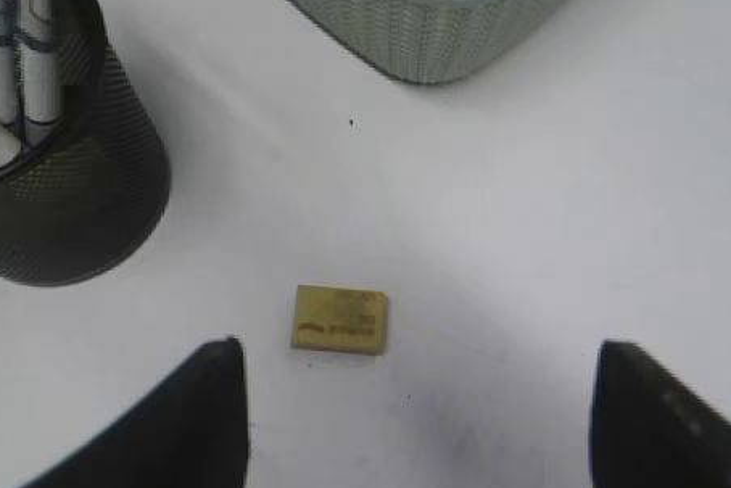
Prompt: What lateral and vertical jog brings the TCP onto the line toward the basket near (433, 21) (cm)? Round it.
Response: 1 centimeter right, 3 centimeters up.

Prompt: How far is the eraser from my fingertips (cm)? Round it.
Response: 17 centimeters.

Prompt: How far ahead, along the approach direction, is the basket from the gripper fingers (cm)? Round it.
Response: 16 centimeters.

